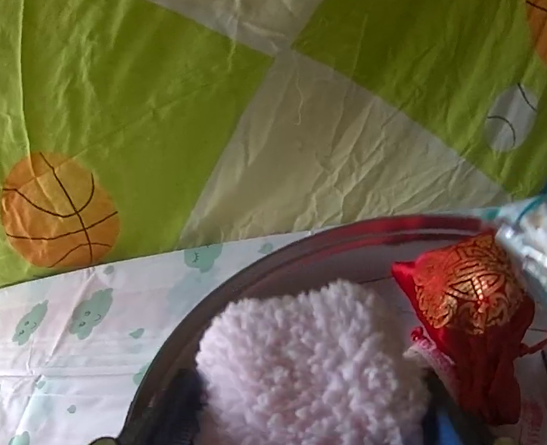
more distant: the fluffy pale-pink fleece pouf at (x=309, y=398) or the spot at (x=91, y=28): The spot at (x=91, y=28)
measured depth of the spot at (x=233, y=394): 9.6 cm
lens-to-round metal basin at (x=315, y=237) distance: 22.4 cm
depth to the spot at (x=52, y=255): 35.6 cm
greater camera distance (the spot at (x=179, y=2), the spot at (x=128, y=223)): The spot at (x=128, y=223)
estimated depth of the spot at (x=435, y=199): 34.1 cm
